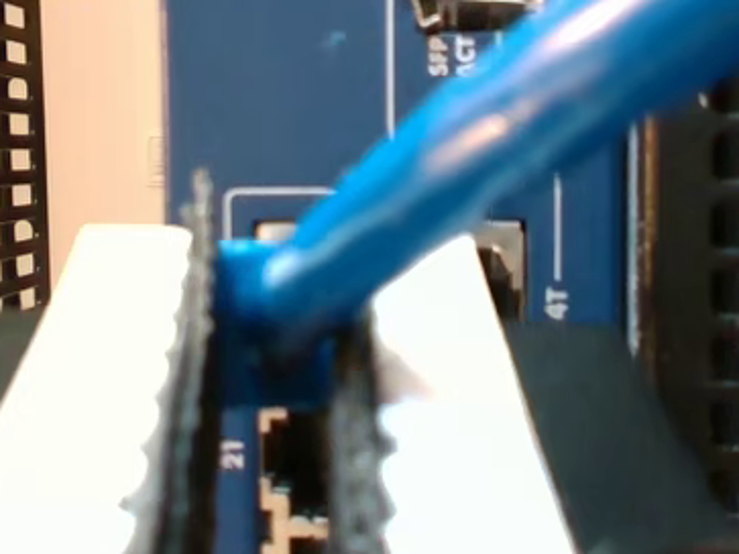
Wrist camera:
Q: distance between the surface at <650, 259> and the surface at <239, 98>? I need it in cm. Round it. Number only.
4
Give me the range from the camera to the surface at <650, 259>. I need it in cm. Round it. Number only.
11
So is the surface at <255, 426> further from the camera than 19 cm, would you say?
No
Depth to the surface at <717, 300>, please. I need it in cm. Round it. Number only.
11
